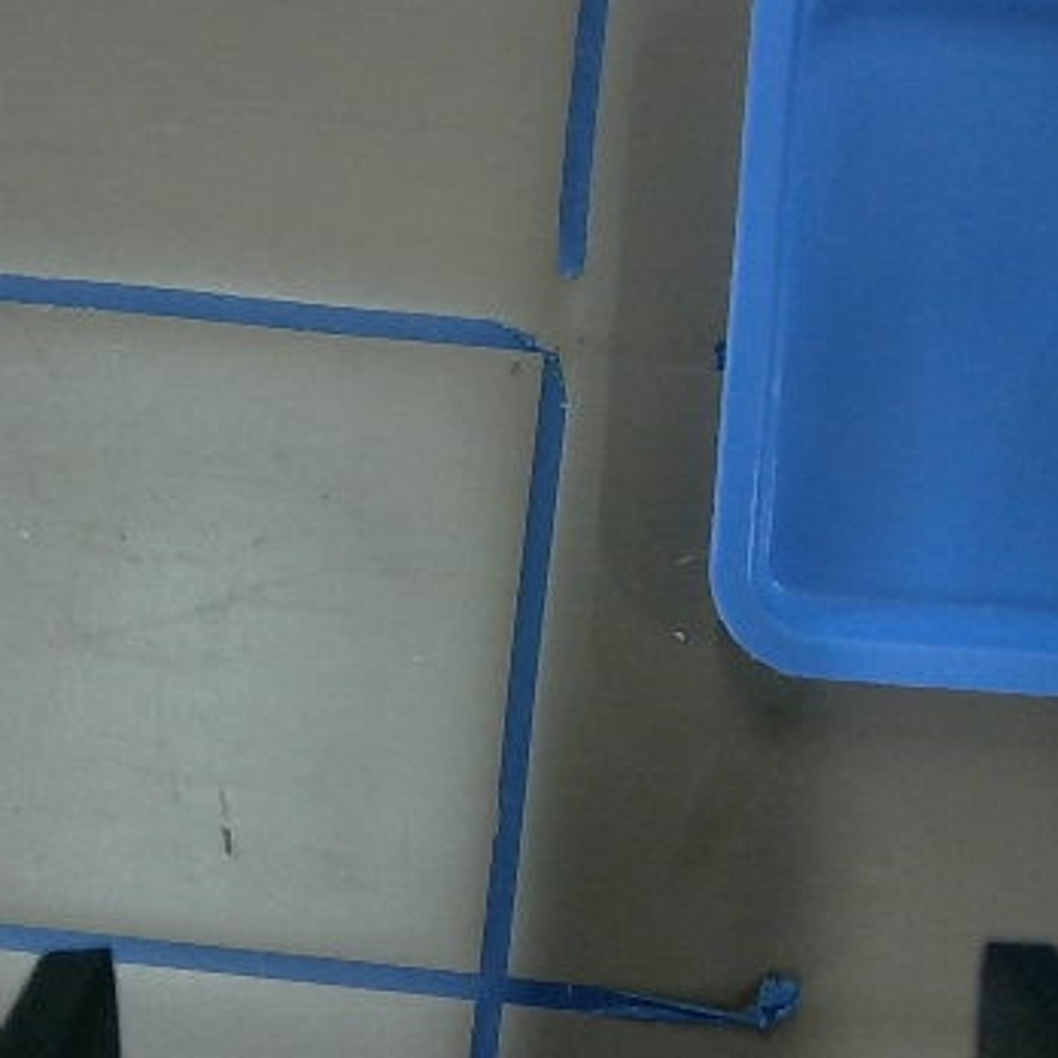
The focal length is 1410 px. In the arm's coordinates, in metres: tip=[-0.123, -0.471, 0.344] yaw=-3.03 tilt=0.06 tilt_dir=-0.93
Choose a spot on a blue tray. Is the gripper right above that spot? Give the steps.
Blue tray: pixel (1029, 101)
Spot straight below the gripper: (510, 561)
Gap right in the picture: about 0.183 m
Gap up in the picture: about 0.161 m
Picture right, in the arm's axes = (cos(yaw), sin(yaw)) = (cos(-3.03), sin(-3.03)) = (-0.994, -0.111)
Picture up, in the arm's axes = (-sin(yaw), cos(yaw)) = (0.111, -0.994)
Move = gap right * picture right + gap up * picture up = 0.183 * (-0.994, -0.111) + 0.161 * (0.111, -0.994) = (-0.164, -0.180) m
New position = tip + move = (-0.123, -0.471) + (-0.164, -0.180) = (-0.287, -0.651) m
Length of the move = sqrt((-0.164)^2 + (-0.180)^2) = 0.244 m
Lined up (within 0.02 m)? 0.244 >= 0.02, so no
